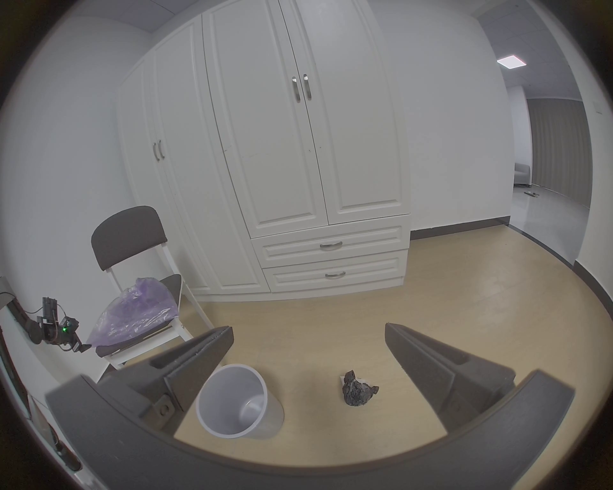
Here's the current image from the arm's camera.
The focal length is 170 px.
Operator: When you look at this picture and think about how far things are from the camera, which would you say is nearer, point x=278, y=355 or point x=338, y=107?
Robot: point x=338, y=107
Operator: Depth difference? point x=362, y=235 vs. point x=296, y=93.
Robot: 0.25 m
Operator: need distance point x=345, y=201 to point x=338, y=107
Robot: 0.40 m
Operator: Now determine: point x=222, y=221 or point x=445, y=197, which is farther from the camera?
Robot: point x=445, y=197
Operator: Please report the distance between the lens and point x=345, y=201.
Robot: 0.71 m
Operator: How much distance lies between point x=222, y=221 and point x=278, y=355, point to point?
Robot: 0.71 m
Operator: need distance point x=445, y=197 to point x=296, y=93
Robot: 1.38 m
